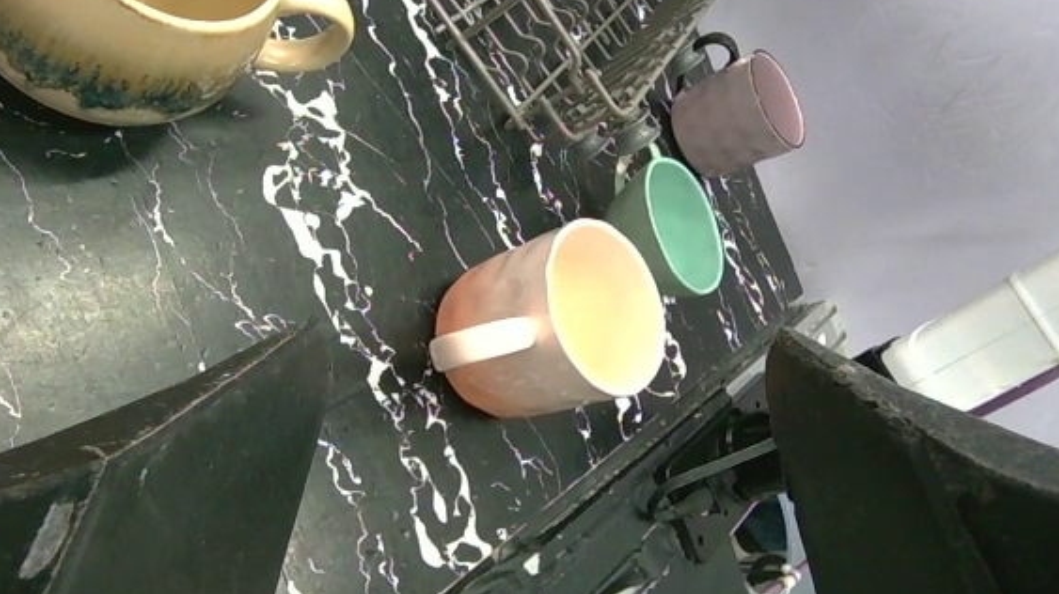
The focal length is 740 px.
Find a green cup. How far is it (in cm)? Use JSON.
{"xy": [676, 224], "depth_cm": 52.7}
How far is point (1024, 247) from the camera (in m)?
0.665
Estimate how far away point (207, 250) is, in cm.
30.8
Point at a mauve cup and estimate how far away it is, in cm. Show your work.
Pixel: (740, 119)
Edge pixels: (673, 119), (786, 80)
Apparent size = sqrt((786 - 673)^2 + (119 - 80)^2) = 120 px
Actual size ≈ 10.5 cm
Distance = focal length * actual size / apparent size = 740 * 10.5 / 120 = 64.8 cm
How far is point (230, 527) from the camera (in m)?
0.105
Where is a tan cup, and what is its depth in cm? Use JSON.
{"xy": [149, 40], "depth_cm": 23.0}
